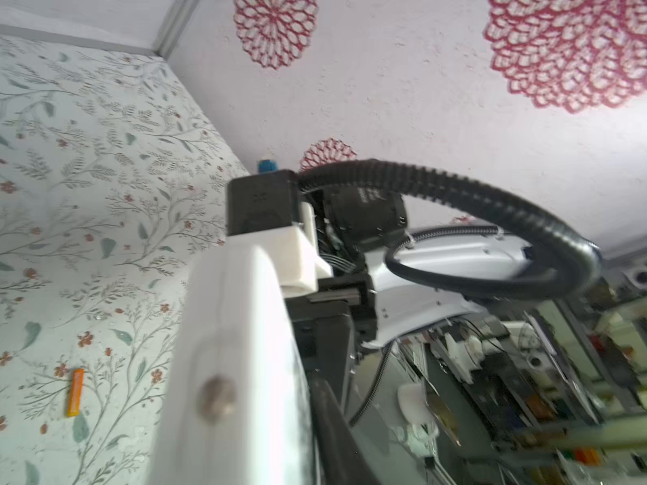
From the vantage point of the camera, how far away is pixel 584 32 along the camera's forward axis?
0.551 metres

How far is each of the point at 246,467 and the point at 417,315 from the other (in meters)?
0.438

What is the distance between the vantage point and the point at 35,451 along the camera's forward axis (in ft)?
0.715

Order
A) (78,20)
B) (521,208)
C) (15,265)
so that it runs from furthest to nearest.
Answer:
(78,20) > (15,265) > (521,208)

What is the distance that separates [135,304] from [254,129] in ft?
1.819

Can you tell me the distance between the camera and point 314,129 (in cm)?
71.6

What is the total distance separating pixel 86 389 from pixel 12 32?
54.9cm

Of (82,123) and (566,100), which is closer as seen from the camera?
(82,123)

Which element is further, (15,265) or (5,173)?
(5,173)

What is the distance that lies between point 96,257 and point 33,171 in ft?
0.445

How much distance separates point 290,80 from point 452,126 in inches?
15.54

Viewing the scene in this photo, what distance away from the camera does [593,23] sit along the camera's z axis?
545 mm

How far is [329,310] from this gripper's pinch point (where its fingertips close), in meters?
0.076

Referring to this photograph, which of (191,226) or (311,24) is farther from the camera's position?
(311,24)

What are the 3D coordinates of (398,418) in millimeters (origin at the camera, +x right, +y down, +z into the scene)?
(195, 447, 781)

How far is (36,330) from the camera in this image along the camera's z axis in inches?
9.86

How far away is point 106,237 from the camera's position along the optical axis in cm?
35.0

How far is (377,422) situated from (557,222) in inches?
29.04

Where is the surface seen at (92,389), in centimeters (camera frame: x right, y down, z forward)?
(-26.0, 15.6, 27.1)

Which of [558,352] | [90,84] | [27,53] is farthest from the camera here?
[558,352]

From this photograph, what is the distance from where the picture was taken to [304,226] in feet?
0.338

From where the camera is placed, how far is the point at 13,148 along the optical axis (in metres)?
0.298

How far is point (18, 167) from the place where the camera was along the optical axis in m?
0.295

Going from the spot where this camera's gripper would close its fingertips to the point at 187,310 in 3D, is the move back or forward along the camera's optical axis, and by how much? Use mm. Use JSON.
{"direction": "back", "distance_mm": 41}

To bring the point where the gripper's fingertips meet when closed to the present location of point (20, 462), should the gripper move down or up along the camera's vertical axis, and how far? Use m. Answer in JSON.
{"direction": "down", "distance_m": 0.138}

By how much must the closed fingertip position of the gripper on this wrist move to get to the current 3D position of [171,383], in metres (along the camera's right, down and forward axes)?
(-0.011, -0.027, -0.049)

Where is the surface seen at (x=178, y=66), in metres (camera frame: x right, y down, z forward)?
(-0.394, -0.449, 0.682)
